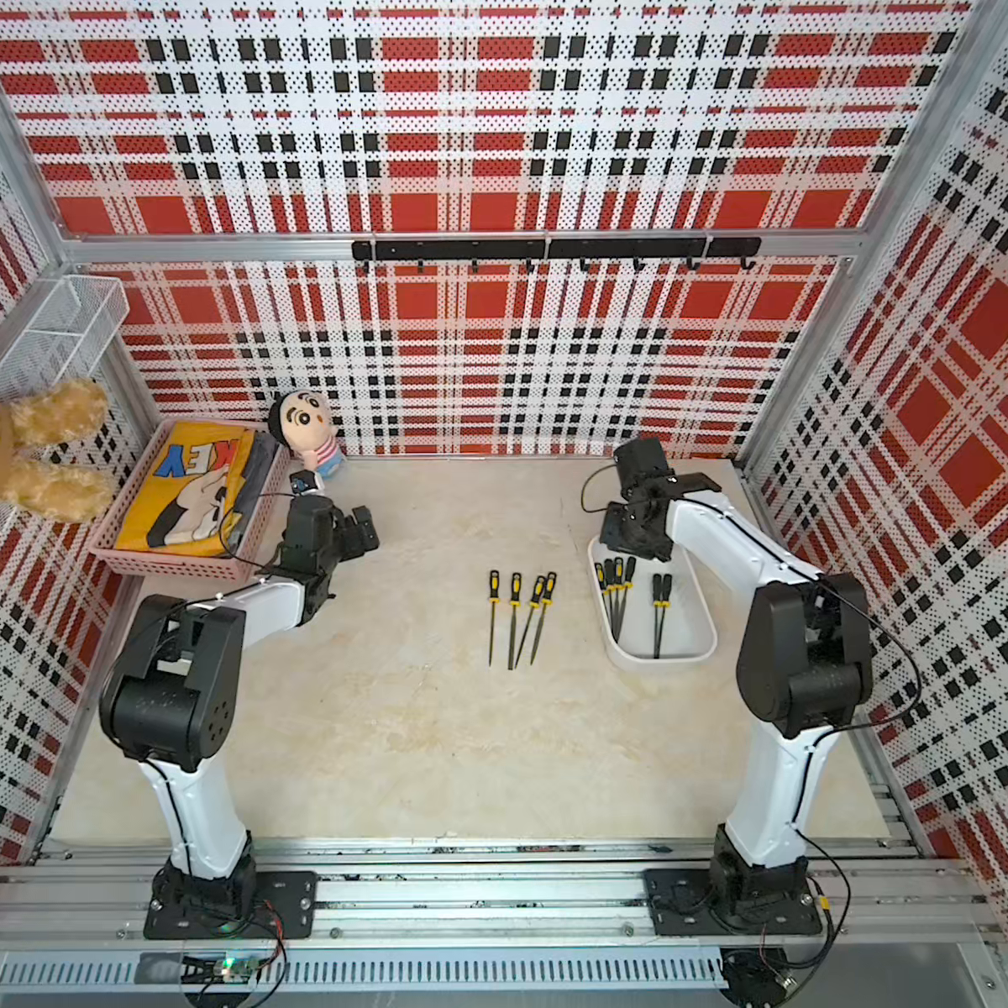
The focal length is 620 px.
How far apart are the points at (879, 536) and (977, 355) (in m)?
0.284
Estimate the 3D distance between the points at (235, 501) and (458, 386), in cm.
46.0
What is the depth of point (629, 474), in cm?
80.7
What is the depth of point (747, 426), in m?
1.215
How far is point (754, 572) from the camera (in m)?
0.570
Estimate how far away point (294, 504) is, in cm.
79.2
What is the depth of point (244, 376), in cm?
114.8
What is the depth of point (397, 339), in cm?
108.4
